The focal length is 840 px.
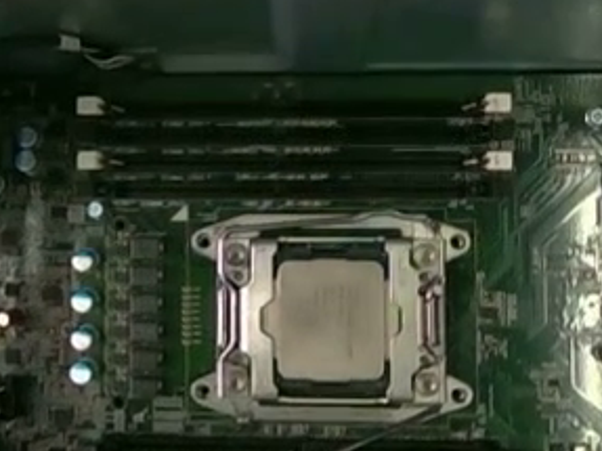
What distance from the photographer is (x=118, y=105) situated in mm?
309

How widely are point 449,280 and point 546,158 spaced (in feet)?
0.189

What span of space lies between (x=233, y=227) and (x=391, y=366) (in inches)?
2.97

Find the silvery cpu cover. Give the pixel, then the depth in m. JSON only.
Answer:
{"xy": [231, 317], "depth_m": 0.307}

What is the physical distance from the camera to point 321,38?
0.261m

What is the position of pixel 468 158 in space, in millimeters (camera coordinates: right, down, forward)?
(61, -25, 308)

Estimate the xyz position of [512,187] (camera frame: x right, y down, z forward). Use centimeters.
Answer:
(7.8, -1.4, 31.3)

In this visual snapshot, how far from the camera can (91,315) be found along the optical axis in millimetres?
310

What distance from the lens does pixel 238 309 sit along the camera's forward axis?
307 mm

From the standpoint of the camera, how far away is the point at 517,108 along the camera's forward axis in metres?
0.313

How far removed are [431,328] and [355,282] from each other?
0.105ft

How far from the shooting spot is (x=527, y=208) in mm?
313

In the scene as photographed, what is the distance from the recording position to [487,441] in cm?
31.1

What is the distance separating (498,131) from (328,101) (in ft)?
0.203

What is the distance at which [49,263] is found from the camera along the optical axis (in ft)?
1.022
